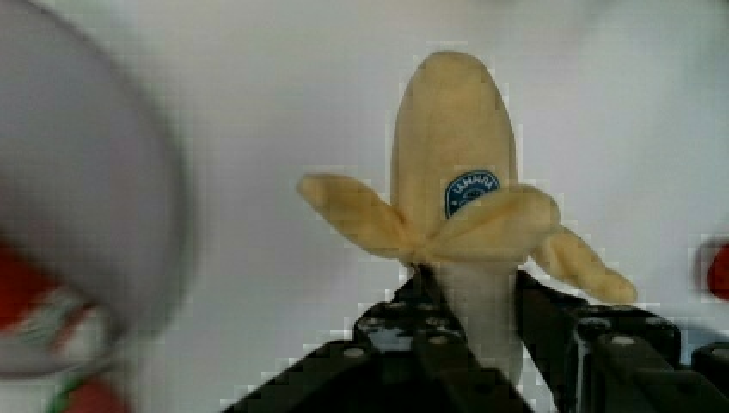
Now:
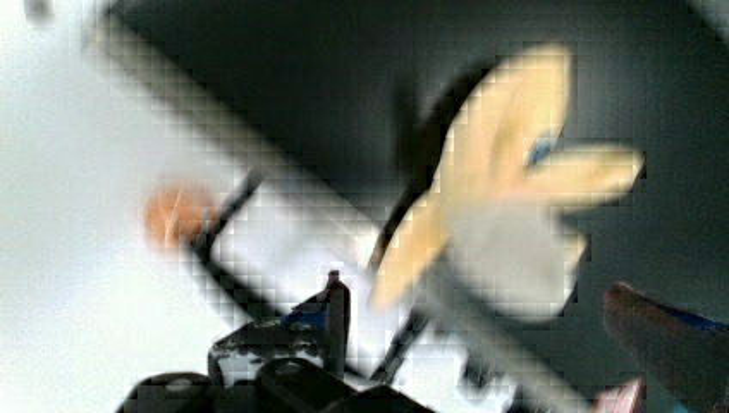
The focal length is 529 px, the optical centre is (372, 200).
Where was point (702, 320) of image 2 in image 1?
on the gripper
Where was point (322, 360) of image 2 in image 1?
on the gripper
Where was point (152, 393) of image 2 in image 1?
on the gripper
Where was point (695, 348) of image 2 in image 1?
on the gripper
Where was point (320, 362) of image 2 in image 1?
on the gripper
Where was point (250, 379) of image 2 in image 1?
on the gripper
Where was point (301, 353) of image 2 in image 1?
on the gripper
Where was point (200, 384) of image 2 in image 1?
on the gripper
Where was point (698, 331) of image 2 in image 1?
on the gripper
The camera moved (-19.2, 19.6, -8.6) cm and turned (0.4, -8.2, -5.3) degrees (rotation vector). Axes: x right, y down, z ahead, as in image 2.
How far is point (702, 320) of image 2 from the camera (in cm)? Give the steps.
Same point in image 1: it moves with the camera, so can't triangulate
Depth by eye ≈ 12.9 cm
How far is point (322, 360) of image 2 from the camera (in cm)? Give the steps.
Same point in image 1: it moves with the camera, so can't triangulate
Depth by eye ≈ 11.0 cm
